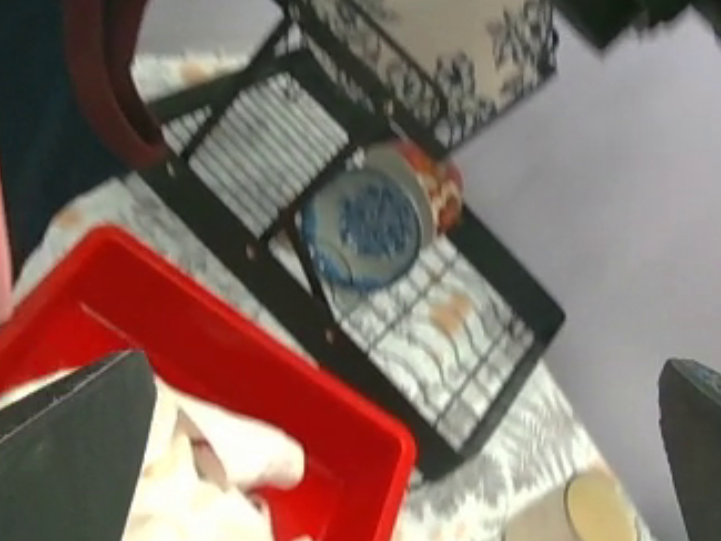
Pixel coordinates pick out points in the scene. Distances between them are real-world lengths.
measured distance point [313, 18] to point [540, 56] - 16.2 cm.
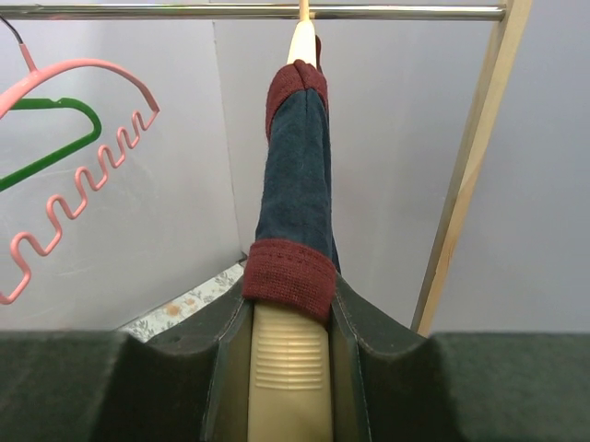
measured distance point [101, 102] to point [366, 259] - 49.7 cm.
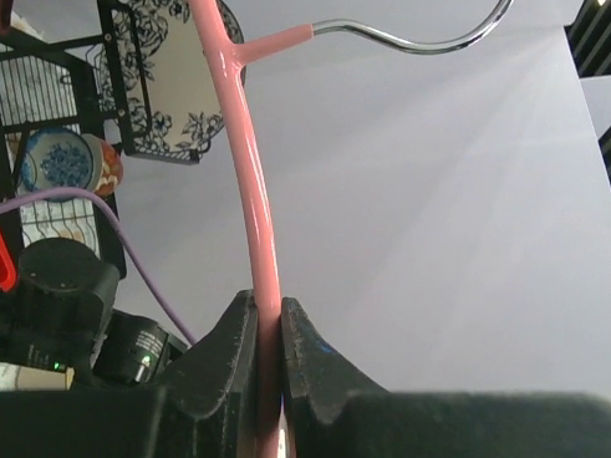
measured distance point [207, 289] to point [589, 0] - 345.7 cm.
